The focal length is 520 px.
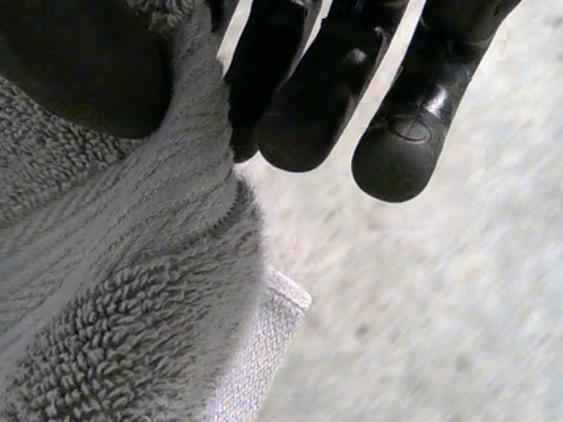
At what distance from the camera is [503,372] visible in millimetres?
538

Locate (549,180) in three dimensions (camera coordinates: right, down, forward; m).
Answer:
(0.298, -0.034, 0.609)

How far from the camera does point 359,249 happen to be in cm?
55.2

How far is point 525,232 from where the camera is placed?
1.923 ft

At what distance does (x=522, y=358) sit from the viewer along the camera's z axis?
1.789 feet

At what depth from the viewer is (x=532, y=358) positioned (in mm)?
547

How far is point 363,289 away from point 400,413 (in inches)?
4.77

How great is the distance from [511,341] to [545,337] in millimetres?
37

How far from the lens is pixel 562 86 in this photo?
65.2cm

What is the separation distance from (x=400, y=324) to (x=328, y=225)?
0.122 meters

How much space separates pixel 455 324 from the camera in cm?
54.4

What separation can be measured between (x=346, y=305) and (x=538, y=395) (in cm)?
20.6

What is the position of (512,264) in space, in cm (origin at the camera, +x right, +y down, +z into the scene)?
(24.2, 5.7, 57.2)

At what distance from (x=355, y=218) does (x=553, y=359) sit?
24.0 centimetres

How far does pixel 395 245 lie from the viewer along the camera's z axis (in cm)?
55.7

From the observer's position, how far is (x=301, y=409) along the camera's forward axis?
49.6 cm

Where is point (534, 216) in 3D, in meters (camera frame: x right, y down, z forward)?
(0.274, 0.006, 0.593)

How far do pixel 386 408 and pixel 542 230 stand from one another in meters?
0.260
